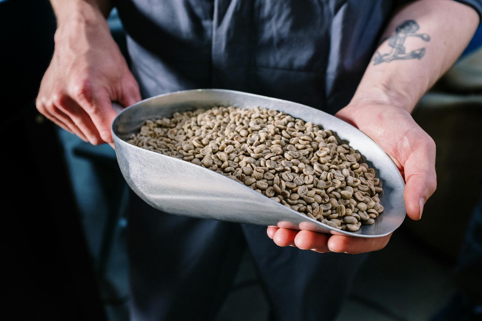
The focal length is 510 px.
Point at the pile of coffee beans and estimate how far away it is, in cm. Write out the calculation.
Pixel: (274, 160)
Edge pixels: (149, 120), (382, 207)
Size in the image = √((382 − 149)² + (207 − 120)²) = 249 px
Real size ≈ 26.1 cm
Distance from the camera = focal length × real size ÷ size in the image = 510 × 26.1 ÷ 249 = 53.5 cm
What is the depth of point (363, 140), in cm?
54.9
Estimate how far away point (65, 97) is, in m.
0.553
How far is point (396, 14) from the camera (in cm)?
68.2
